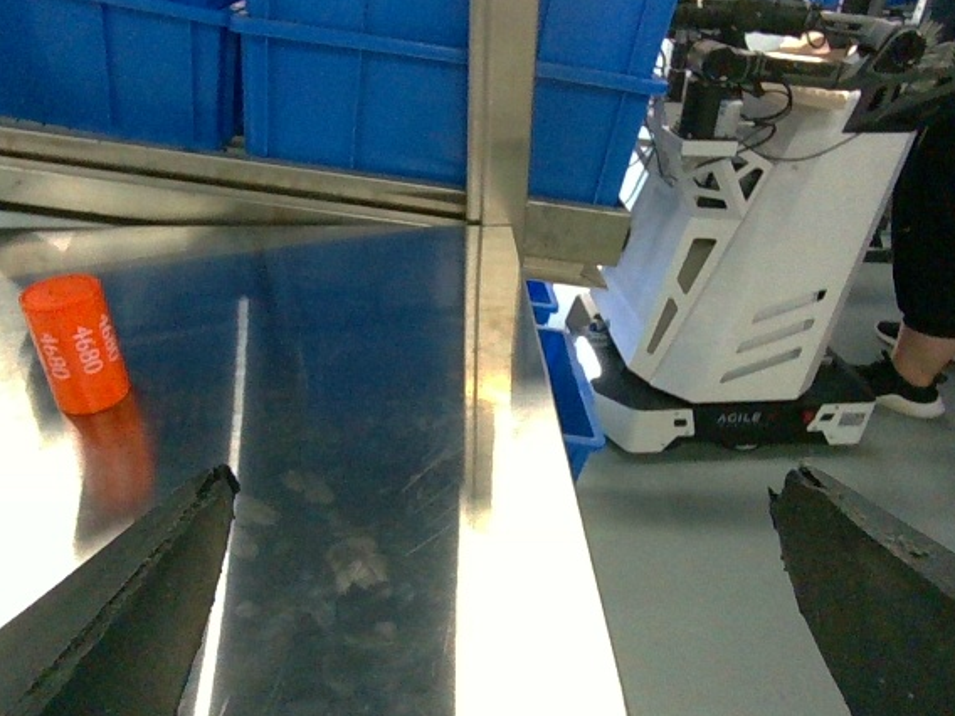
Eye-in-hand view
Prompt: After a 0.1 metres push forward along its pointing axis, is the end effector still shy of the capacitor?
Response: Yes

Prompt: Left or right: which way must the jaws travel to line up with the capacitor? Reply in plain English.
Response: I'm going with left.

